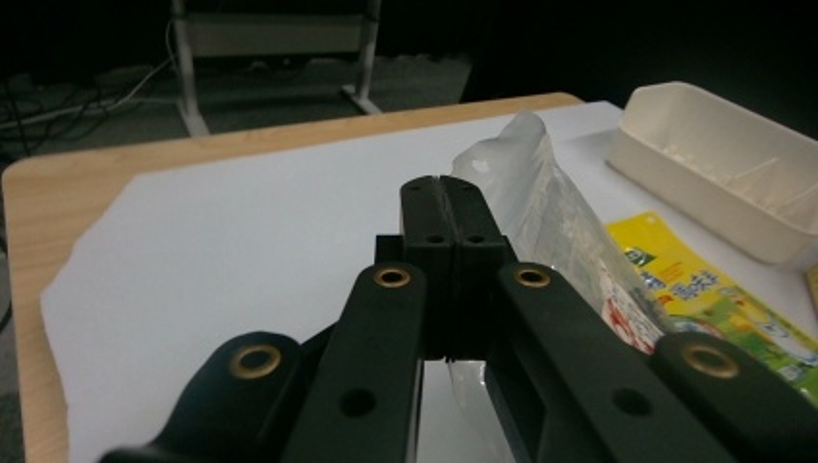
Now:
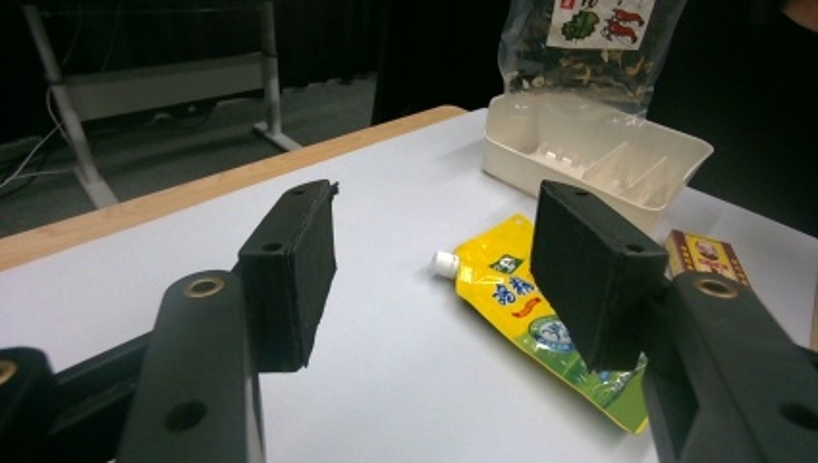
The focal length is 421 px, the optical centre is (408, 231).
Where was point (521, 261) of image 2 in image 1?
[653, 257]
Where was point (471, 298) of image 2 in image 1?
hidden
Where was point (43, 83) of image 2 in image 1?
[166, 16]
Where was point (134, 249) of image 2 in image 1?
[277, 171]
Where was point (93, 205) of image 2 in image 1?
[188, 134]
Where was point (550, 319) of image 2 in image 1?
[685, 319]
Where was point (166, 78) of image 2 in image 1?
[273, 27]
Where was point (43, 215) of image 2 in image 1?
[146, 138]
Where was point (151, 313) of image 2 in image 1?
[295, 232]
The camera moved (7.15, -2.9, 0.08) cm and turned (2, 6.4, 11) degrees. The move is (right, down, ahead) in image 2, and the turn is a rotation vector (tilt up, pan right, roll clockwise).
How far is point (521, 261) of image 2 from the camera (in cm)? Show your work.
Same point in image 1: (653, 257)
Lens distortion: small
Without the rotation = (653, 257) rotated by (-2, -6.4, -11) degrees = (596, 229)
Parallax in x = 596 - 521 = 75 px
Pixels from centre = 596 - 408 = 188 px
Depth = (focal length * move right - pixels from centre * move ahead) / parallax = (421 * 7.15 - 188 * 0.08) / 75 = (3010.15 - 15.04) / 75 = 2995.11 / 75 = 39.9 cm
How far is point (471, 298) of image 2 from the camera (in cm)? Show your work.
Same point in image 1: hidden, so can't triangulate
Estimated depth: about 34.4 cm
